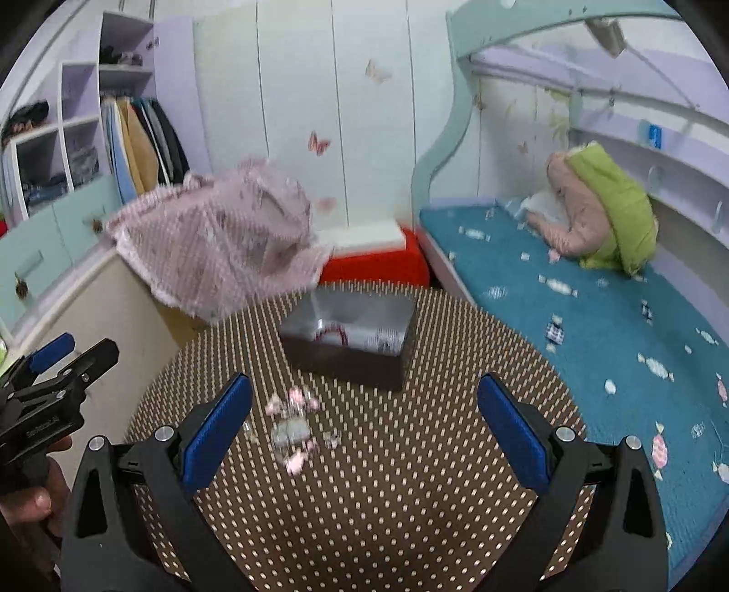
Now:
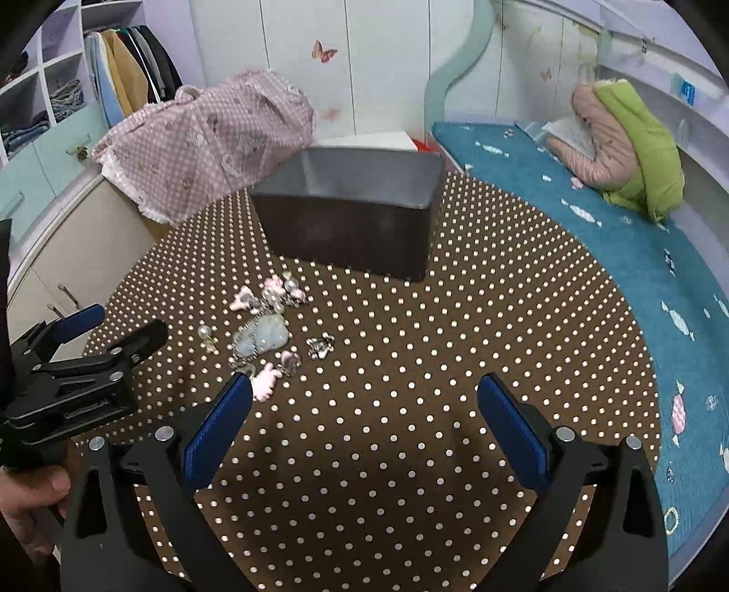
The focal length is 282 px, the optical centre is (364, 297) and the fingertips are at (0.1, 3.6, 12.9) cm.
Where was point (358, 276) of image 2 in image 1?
[356, 388]
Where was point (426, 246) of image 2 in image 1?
[401, 369]
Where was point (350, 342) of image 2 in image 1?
[352, 434]
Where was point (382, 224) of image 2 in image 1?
[371, 351]
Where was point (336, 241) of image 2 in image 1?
[338, 360]
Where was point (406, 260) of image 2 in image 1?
[388, 378]
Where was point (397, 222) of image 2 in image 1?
[382, 350]
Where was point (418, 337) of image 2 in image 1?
[398, 430]
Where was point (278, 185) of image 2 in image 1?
[295, 325]
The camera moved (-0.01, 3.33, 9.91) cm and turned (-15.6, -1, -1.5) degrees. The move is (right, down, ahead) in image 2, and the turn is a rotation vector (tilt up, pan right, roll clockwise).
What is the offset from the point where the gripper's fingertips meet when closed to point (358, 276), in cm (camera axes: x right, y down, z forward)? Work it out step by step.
Match in image 1: (356, 388)
Lens distortion: too large to triangulate
Depth by eye ≈ 22.2 cm
Right of the camera = (x - centre x) * depth / focal length = (358 - 364) * 22.2 / 282 = -0.5 cm
Down from the camera = (y - centre y) * depth / focal length = (276 - 297) * 22.2 / 282 = -1.7 cm
From the fingertips = (right, down, depth) - fingertips = (-0.5, -1.7, 22.2) - (0.1, 3.6, 12.9) = (-0.6, -5.3, 9.3) cm
Between the fingers? no
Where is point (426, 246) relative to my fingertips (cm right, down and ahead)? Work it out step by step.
Match in image 1: (401, 369)
Lens distortion: too large to triangulate
Depth by eye ≈ 18.7 cm
Right of the camera ≈ 4.3 cm
Down from the camera ≈ -3.5 cm
From the fingertips = (right, down, depth) - fingertips = (4.3, -3.5, 18.7) - (0.1, 3.6, 12.9) = (4.2, -7.1, 5.8) cm
Between the fingers? no
